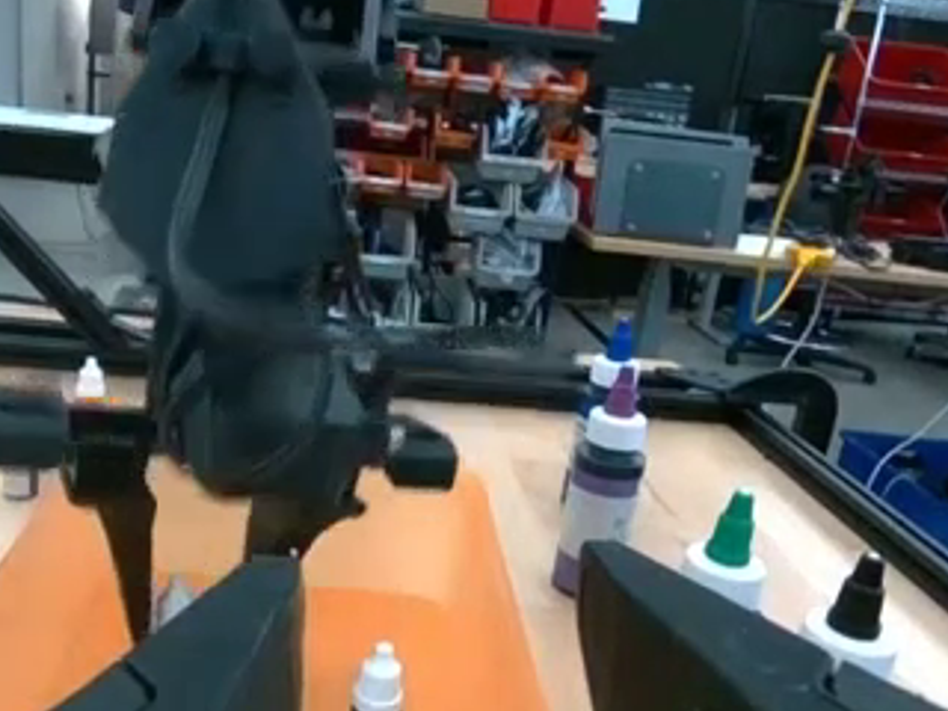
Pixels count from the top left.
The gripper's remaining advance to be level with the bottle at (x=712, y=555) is 19.5 centimeters.
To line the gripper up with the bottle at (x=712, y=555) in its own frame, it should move 11.3 centimeters right and 10.6 centimeters down.
